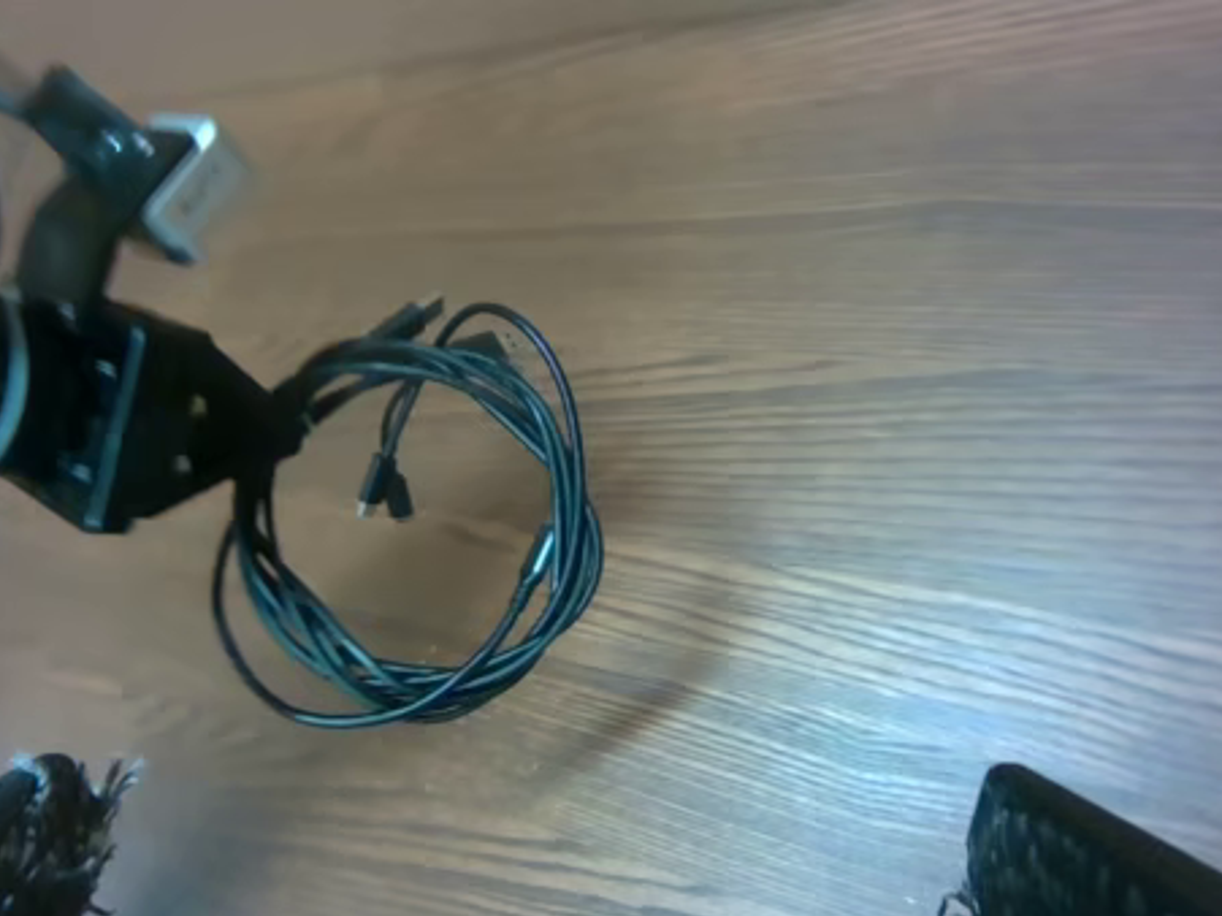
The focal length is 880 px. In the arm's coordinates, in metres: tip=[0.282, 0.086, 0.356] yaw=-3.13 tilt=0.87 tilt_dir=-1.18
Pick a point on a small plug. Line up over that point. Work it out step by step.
Small plug: pixel (402, 326)
Going straight down, the gripper lands at: (863, 813)
Offset right in the image ≈ -0.149 m
Offset up in the image ≈ 0.194 m
Image right, in the arm's axes = (cos(yaw), sin(yaw)) = (cos(-3.13), sin(-3.13)) = (-1.000, -0.012)
Image up, in the arm's axes = (-sin(yaw), cos(yaw)) = (0.012, -1.000)
Move = offset right × image right + offset up × image up = -0.149 × (-1.000, -0.012) + 0.194 × (0.012, -1.000) = (0.151, -0.192) m
Goal = tip + move = (0.282, 0.086) + (0.151, -0.192) = (0.433, -0.106) m
Length of the move = √(0.151² + (-0.192)²) = 0.244 m
Lined up to begin with (within 0.02 m)? 0.244 ≥ 0.02, so no
